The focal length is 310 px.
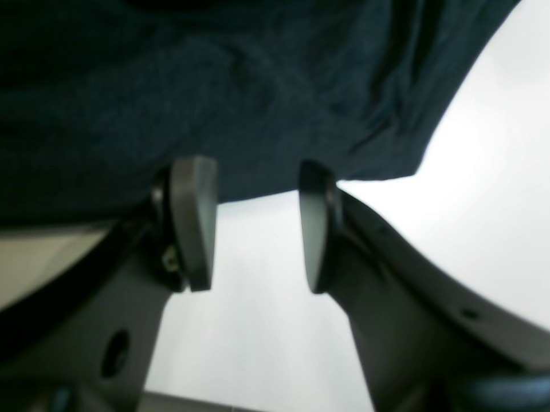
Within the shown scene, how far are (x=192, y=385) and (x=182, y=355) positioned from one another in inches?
0.72

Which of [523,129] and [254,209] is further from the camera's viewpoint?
[523,129]

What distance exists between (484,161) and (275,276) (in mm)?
158

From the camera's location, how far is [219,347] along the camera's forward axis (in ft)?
0.526

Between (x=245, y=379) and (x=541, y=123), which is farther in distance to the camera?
(x=541, y=123)

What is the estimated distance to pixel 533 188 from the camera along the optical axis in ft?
0.759

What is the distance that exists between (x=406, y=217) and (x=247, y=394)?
13.7cm

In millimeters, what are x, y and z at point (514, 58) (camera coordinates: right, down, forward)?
(158, -98, 215)

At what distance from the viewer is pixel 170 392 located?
0.505ft

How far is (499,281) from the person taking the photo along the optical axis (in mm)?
227

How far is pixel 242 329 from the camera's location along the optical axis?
164 mm

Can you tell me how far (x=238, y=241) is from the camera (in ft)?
0.532

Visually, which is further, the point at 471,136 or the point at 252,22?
the point at 471,136

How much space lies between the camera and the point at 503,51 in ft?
0.692

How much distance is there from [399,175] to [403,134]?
2.3cm

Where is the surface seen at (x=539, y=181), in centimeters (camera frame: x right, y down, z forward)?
(18.7, -1.8, 23.2)

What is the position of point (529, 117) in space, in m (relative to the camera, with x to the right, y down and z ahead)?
(0.174, -0.061, 0.224)

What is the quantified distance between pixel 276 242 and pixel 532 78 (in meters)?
0.211

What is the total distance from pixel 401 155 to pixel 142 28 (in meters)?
0.149

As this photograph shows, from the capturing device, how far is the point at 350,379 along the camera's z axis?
7.46 inches

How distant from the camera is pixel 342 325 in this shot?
0.186 m
